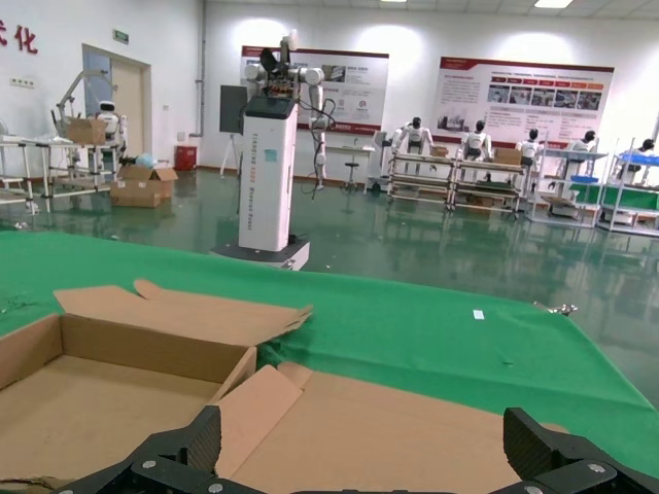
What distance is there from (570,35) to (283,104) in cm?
552.5

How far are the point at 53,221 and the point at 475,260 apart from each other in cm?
407.4

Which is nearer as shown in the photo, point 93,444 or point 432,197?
point 93,444

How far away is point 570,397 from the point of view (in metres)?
0.486

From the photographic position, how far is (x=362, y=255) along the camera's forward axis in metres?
3.623

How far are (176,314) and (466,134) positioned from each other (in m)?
6.319

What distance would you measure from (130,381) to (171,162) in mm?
7066

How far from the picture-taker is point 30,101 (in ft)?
15.558

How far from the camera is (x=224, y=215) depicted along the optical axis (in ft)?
15.415

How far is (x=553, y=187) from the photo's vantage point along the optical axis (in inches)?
231.54

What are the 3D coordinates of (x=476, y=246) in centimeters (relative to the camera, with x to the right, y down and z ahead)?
(151.1, -3.1, 421.4)

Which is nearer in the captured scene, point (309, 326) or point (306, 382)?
point (306, 382)

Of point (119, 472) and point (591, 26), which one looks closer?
point (119, 472)

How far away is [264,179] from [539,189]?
4.840 meters

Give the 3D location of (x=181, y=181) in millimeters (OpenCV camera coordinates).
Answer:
(-2357, -1066, 6325)

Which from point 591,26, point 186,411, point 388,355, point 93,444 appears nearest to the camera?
point 93,444

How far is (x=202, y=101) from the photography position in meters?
7.019

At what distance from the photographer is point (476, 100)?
6.189m

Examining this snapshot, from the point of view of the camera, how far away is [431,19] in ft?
19.827

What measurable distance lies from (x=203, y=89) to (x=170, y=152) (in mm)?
1268

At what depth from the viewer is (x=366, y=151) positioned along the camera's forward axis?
6529mm

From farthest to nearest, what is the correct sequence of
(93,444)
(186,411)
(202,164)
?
1. (202,164)
2. (186,411)
3. (93,444)

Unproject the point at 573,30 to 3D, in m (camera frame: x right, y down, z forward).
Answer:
(3.503, -3.184, 5.787)
